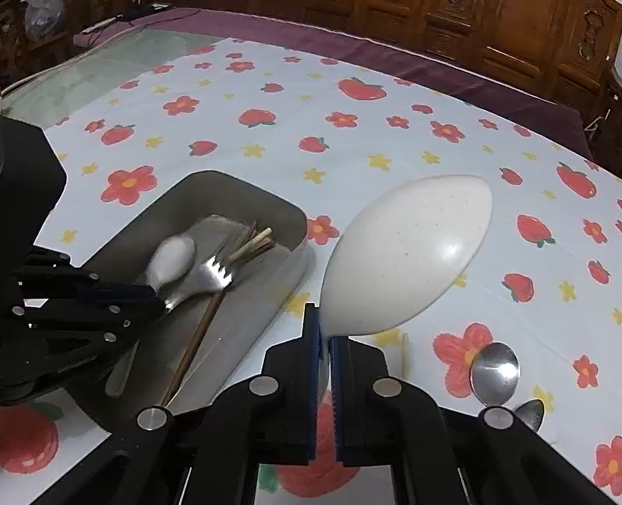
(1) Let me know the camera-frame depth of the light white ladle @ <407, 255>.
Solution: 10 centimetres
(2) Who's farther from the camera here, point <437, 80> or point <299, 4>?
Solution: point <299, 4>
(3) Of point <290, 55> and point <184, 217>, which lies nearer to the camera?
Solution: point <184, 217>
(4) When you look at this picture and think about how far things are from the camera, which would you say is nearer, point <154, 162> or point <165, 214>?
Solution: point <165, 214>
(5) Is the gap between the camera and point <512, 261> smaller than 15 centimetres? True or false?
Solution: false
